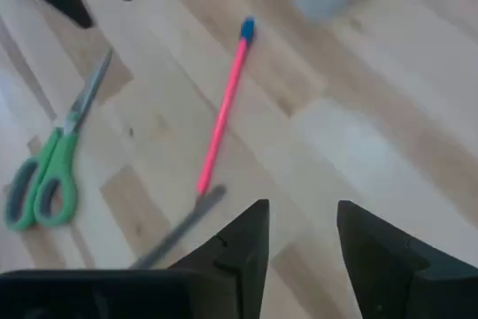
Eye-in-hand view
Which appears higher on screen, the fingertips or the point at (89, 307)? the fingertips
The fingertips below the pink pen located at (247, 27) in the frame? yes
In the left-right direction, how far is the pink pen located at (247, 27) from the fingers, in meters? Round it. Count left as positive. 0.04
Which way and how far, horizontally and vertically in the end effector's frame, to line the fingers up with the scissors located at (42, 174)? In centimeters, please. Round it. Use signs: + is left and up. (24, -5)
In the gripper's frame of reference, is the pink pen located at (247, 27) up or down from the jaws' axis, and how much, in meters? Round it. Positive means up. 0.08
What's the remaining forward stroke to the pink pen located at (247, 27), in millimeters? 204
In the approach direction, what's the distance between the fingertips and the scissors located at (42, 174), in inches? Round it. 6
